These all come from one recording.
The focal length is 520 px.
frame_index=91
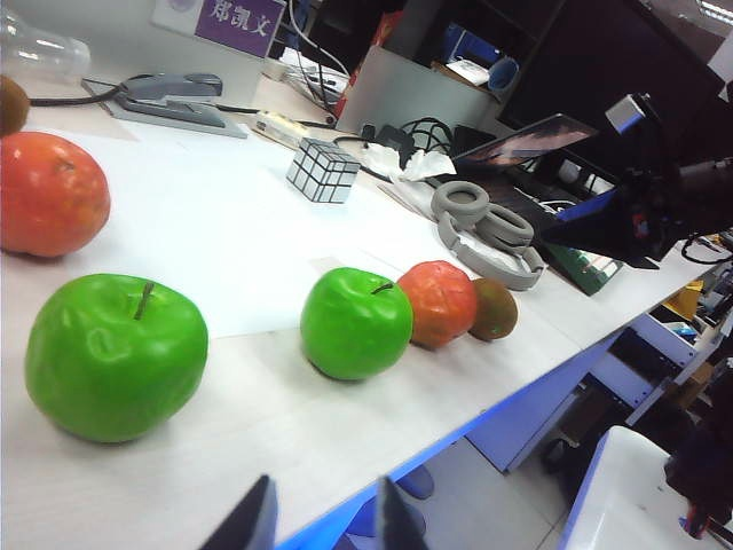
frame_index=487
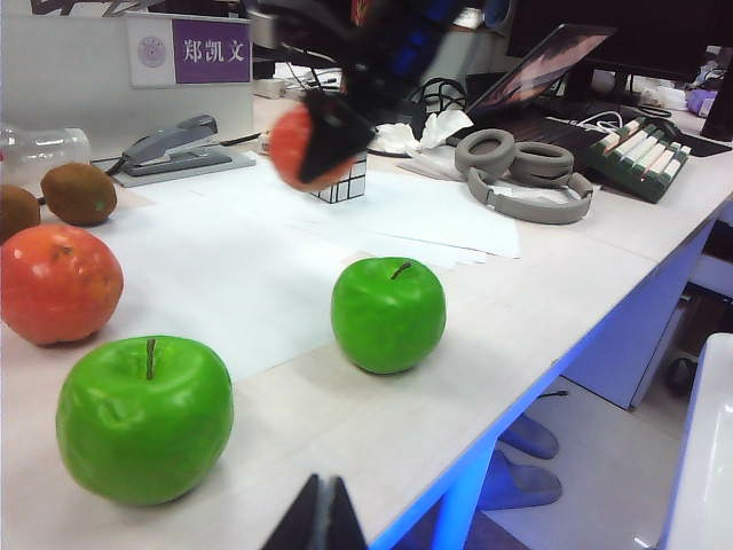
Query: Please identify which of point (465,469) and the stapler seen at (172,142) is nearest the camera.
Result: I'd say point (465,469).
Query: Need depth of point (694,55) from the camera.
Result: 132.8 centimeters, roughly.
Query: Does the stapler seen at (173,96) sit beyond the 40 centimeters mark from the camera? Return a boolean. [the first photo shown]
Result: True
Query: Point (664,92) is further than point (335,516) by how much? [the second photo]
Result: Roughly 153.1 centimeters farther from the camera.
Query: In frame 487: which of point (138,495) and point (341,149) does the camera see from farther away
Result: Point (341,149) is the more distant one.
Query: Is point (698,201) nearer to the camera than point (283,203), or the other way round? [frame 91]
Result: Point (698,201), I think.
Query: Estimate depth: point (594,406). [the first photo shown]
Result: 154.7 centimeters from the camera.
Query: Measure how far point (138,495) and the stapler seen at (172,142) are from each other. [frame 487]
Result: I'd say 50.4 centimeters.
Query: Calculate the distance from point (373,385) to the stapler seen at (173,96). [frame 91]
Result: Approximately 45.2 centimeters.
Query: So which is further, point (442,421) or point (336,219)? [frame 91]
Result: Point (336,219) lies farther out.
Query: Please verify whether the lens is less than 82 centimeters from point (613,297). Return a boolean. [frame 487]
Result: True
